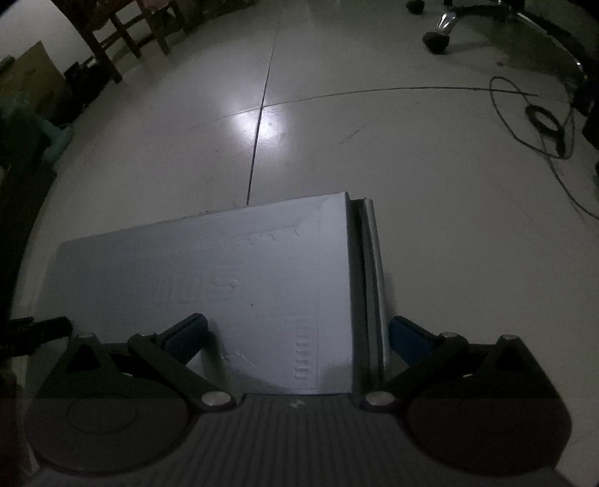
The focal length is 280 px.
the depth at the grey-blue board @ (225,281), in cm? Somewhere near 14.3 centimetres.
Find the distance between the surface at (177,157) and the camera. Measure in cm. Roughly 47.7 centimetres from the viewpoint.
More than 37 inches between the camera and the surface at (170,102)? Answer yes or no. No.
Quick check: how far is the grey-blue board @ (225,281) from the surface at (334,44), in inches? Straight line: 28.4 inches.
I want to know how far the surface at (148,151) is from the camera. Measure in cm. I'd say 51.9 centimetres.
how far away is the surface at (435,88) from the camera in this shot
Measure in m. 0.431 metres or so.
